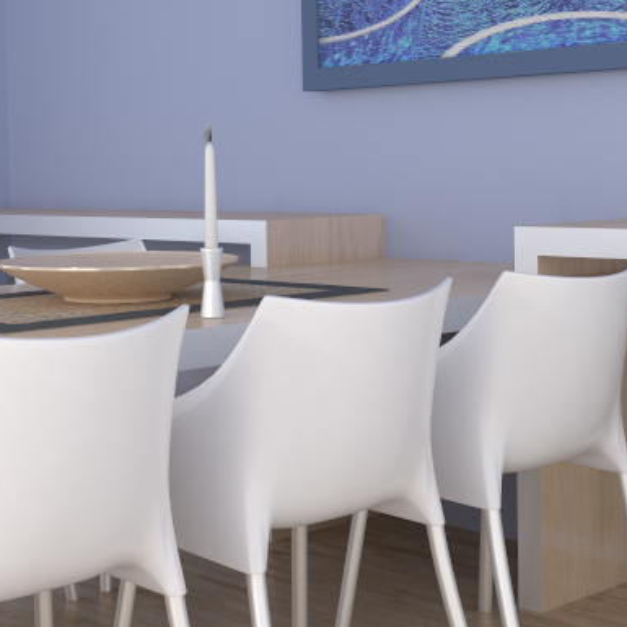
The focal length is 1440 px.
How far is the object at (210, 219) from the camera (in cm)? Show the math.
Endpoints: (210, 128), (210, 318)
Physical span ≈ 34.0 cm
Span in pixels = 318 - 128 = 190 px
Depth = focal length · physical span / span in pixels = 1440 · 34.0 / 190 = 257.7 cm
